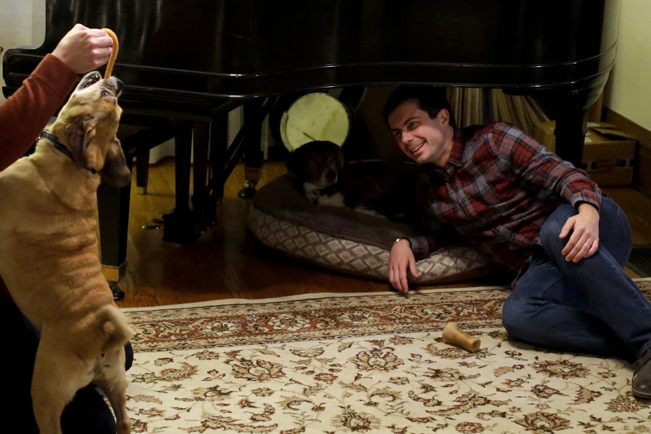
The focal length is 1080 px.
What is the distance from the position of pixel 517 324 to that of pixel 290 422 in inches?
28.8

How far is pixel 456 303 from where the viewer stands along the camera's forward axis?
10.5 ft

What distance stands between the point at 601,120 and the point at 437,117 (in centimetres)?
198

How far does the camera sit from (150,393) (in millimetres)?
2615

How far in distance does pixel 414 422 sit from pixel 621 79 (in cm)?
265

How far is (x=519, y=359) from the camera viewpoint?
284 centimetres

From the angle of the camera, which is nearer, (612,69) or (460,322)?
(460,322)

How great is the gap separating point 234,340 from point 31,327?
706 millimetres

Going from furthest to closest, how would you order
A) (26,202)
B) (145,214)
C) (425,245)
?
(145,214) > (425,245) > (26,202)

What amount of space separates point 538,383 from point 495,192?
0.60 metres

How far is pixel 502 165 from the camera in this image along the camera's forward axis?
119 inches

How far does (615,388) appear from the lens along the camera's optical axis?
2692 millimetres

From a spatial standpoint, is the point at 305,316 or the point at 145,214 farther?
the point at 145,214

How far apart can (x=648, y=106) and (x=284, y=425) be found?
2590 millimetres

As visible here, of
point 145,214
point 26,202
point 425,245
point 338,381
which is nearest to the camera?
point 26,202

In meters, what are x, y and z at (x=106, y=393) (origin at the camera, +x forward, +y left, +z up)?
(2.23, 0.45, -0.36)

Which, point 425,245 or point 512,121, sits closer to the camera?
point 425,245

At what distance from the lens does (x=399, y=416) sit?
254 centimetres

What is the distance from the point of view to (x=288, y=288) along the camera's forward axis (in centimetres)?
331

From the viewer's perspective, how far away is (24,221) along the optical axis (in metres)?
2.09

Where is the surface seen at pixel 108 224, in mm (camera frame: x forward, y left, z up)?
(3126, 626, -21)

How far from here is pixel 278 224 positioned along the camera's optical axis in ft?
11.5

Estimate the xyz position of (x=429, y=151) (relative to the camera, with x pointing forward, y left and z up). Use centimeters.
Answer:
(305, -30, 18)
